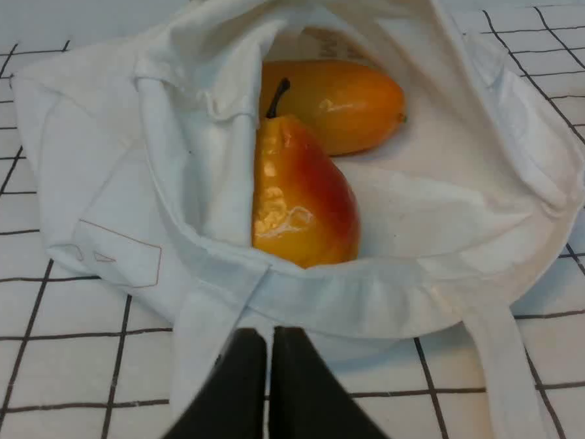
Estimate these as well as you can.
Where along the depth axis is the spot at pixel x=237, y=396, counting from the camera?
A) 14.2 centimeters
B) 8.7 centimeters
B
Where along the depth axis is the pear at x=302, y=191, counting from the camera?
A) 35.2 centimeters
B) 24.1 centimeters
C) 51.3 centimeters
B
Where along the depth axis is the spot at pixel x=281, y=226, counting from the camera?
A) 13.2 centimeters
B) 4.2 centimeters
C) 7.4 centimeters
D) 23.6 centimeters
D
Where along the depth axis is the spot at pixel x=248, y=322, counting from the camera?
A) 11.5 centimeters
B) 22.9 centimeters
B
